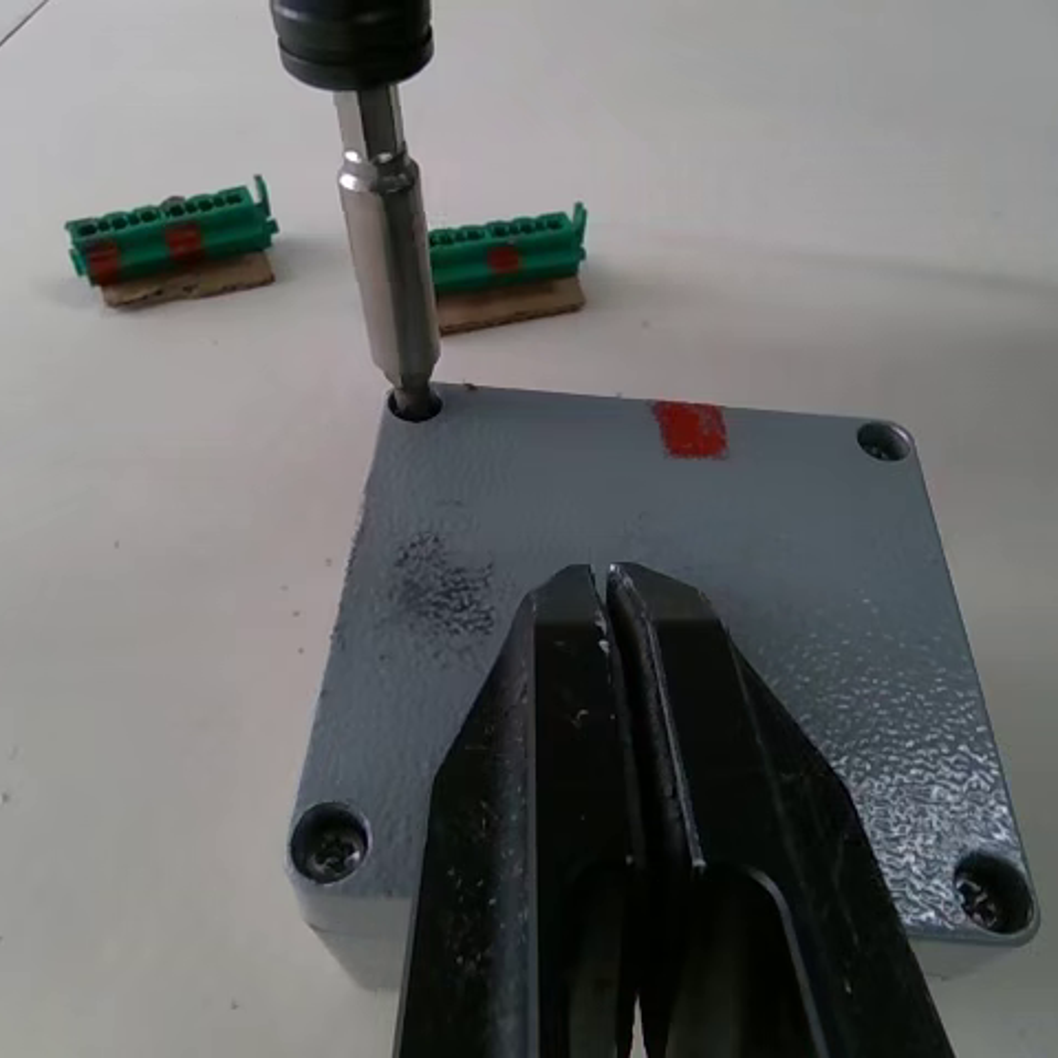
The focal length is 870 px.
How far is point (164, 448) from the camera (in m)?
0.189
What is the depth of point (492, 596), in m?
0.106
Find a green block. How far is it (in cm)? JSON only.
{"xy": [490, 254], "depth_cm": 21.0}
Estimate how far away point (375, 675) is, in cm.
9.9
